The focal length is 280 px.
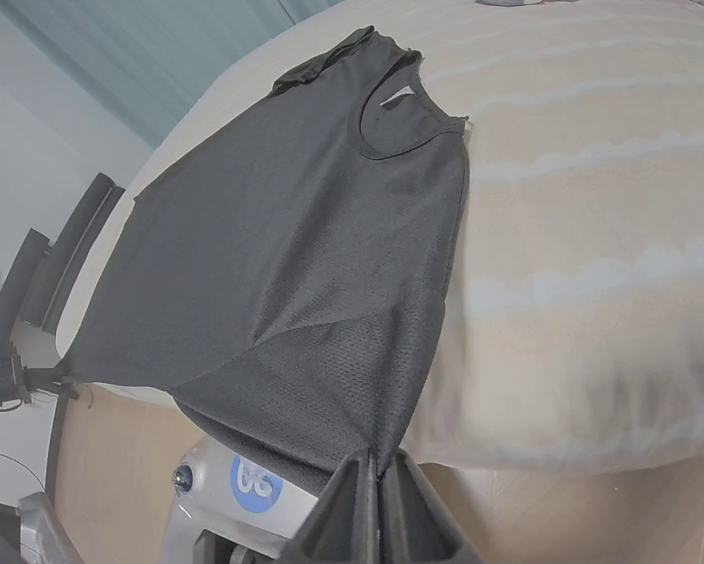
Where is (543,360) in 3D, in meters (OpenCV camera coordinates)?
(0.080, 0.032, 0.101)

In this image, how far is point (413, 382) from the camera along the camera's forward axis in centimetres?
10.3

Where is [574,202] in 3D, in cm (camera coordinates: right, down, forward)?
(11.4, -4.3, 12.1)

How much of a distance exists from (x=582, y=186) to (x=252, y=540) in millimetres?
473

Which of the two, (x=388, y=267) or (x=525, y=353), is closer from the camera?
(x=525, y=353)

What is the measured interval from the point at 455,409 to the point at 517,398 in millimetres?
28

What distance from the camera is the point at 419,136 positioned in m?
0.182

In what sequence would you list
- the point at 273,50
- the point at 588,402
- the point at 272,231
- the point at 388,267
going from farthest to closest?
the point at 273,50 → the point at 272,231 → the point at 388,267 → the point at 588,402

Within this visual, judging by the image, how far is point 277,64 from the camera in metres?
0.592

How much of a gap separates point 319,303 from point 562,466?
0.491ft

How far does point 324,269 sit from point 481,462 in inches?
5.36

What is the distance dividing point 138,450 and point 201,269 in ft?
3.661

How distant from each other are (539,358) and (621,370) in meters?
0.036

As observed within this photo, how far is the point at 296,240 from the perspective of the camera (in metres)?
0.185

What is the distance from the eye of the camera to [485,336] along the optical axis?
0.380 feet

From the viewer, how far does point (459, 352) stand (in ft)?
0.389

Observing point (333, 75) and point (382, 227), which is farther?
point (333, 75)

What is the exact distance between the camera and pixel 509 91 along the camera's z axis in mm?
181

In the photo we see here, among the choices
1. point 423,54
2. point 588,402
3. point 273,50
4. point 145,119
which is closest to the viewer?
point 588,402

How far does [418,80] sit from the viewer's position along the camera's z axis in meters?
0.236

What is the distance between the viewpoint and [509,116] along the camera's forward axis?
0.552ft

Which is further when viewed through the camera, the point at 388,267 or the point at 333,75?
the point at 333,75

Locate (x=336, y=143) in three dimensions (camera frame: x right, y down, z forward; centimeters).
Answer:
(-1.3, -11.2, 22.0)
